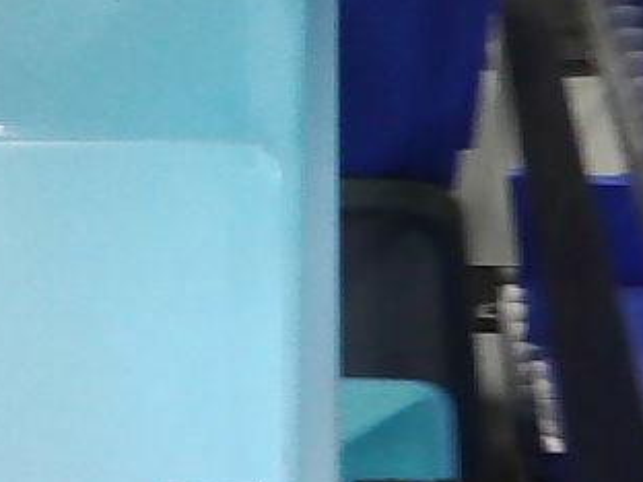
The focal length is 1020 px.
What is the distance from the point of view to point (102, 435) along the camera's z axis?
210 mm

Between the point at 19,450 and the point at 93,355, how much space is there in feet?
0.081

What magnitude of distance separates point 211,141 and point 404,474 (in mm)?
208

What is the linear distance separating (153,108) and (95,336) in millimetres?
53

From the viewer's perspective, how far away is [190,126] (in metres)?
0.232

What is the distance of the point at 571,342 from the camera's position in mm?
512

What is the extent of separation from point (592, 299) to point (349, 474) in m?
0.195

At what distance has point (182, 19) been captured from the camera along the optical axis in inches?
8.38

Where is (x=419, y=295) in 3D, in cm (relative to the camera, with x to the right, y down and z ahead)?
(5.3, 3.0, 55.6)

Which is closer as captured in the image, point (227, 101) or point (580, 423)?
point (227, 101)

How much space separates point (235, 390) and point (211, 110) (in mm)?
63

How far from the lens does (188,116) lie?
0.229m

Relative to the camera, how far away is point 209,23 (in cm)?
21.4

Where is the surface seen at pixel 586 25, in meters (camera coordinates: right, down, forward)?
(0.210, -0.171, 0.823)

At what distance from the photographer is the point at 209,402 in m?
0.213

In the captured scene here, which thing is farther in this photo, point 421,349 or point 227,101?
point 421,349

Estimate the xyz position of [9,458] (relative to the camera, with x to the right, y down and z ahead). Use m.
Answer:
(-0.065, 0.045, 0.209)

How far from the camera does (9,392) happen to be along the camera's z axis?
21.3cm

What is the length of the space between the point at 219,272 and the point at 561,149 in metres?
0.445

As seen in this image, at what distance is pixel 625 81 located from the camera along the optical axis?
0.748 metres
